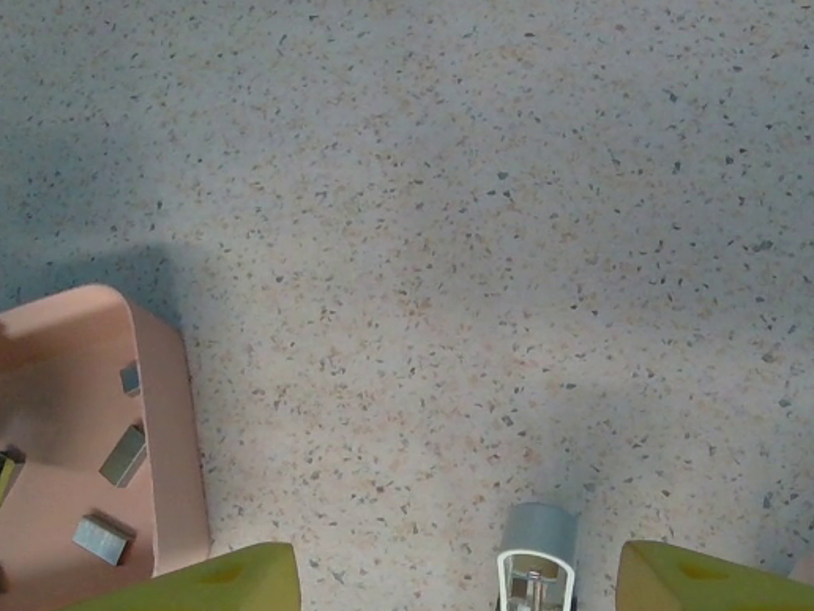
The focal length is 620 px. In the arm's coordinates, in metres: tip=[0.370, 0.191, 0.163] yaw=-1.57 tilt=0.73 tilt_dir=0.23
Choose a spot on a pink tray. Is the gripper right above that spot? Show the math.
Pink tray: pixel (29, 373)
Going straight down, the gripper lands at: (514, 541)
Offset right in the image ≈ -0.239 m
Offset up in the image ≈ 0.072 m
Image right, in the arm's axes = (cos(yaw), sin(yaw)) = (cos(-1.57), sin(-1.57)) = (0.001, -1.000)
Image up, in the arm's axes = (-sin(yaw), cos(yaw)) = (1.000, 0.001)
Move = offset right * image right + offset up * image up = -0.239 * (0.001, -1.000) + 0.072 * (1.000, 0.001) = (0.072, 0.239) m
Goal = tip + move = (0.370, 0.191) + (0.072, 0.239) = (0.442, 0.430) m
Length of the move = sqrt(0.072^2 + 0.239^2) = 0.250 m
Lined up (within 0.02 m)? 0.250 >= 0.02, so no
